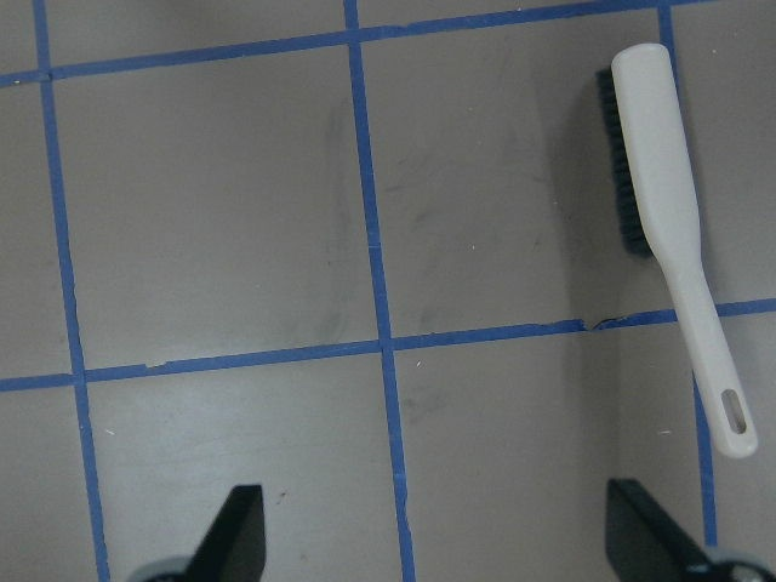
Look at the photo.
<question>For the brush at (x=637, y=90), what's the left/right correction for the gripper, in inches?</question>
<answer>Probably 6.0 in to the right.</answer>
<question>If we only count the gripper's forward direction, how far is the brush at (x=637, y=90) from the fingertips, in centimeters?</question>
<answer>About 23.3 cm.</answer>
